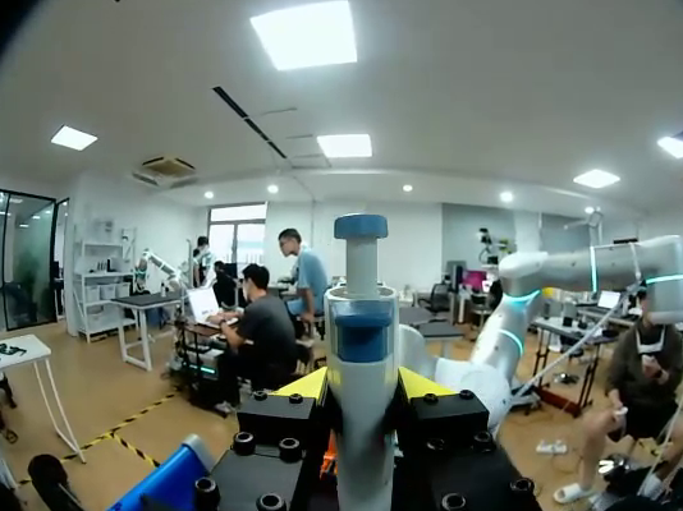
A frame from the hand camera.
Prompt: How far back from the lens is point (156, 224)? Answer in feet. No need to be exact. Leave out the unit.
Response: 15

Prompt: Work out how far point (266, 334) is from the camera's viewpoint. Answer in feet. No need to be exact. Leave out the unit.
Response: 6

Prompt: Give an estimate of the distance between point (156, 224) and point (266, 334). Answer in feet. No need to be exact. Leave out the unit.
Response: 14

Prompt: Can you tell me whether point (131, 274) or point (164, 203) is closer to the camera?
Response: point (131, 274)

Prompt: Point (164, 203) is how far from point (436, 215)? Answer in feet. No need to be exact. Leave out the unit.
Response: 19

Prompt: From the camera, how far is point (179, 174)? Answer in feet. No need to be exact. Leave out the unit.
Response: 12

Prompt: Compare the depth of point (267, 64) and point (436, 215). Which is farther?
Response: point (436, 215)

